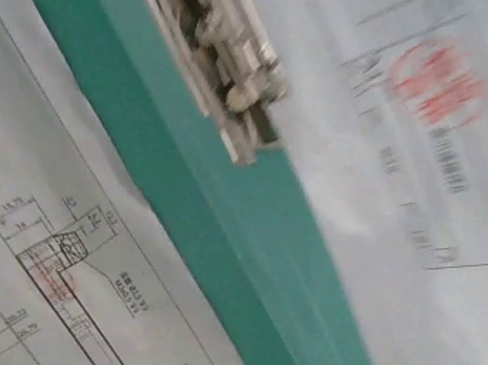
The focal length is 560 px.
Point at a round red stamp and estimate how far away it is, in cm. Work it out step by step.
Location: (435, 79)
Endpoints: (412, 49), (465, 124)
Size in pixels = √((465 - 412)² + (124 - 49)²) = 92 px
True size ≈ 2.4 cm
Distance from the camera = focal length · true size / size in pixels = 560 · 2.4 / 92 = 14.6 cm
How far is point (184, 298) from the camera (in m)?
0.217
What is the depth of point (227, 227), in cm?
21.6
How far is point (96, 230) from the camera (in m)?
0.200
